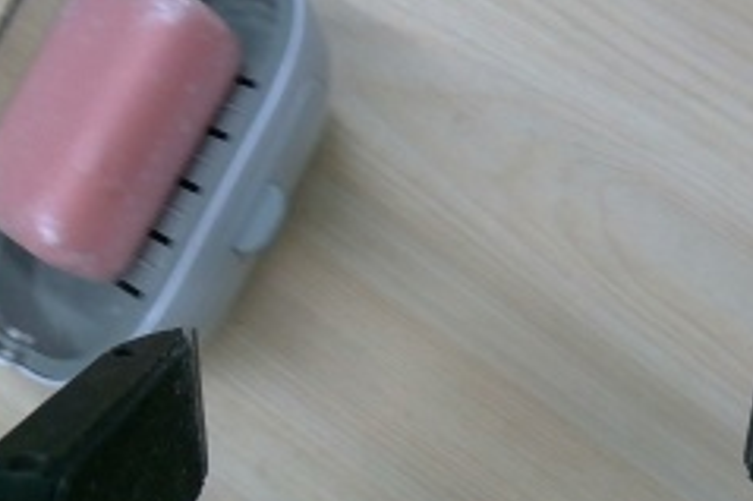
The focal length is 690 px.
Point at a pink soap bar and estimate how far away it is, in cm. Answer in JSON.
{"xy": [124, 89], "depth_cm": 17.6}
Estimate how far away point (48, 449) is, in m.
0.066
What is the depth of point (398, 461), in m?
0.222
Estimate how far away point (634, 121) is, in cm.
22.4
